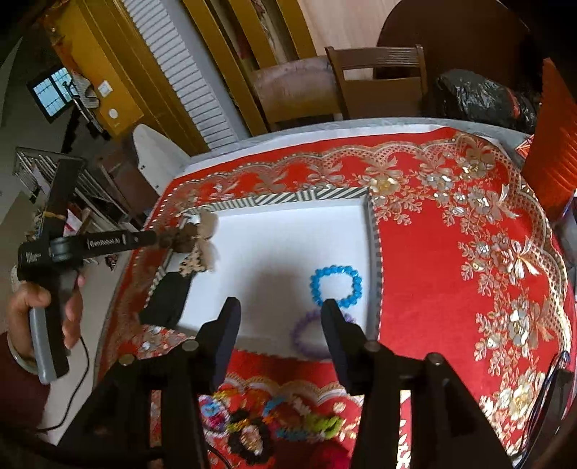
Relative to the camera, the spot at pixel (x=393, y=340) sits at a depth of 20cm.
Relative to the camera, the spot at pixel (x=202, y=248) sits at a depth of 34cm.
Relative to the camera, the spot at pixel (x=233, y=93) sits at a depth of 85cm.
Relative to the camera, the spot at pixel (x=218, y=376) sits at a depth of 7cm.
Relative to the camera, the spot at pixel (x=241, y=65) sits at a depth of 76cm.
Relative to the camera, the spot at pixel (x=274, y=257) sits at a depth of 31cm.
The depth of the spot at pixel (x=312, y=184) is 38cm.
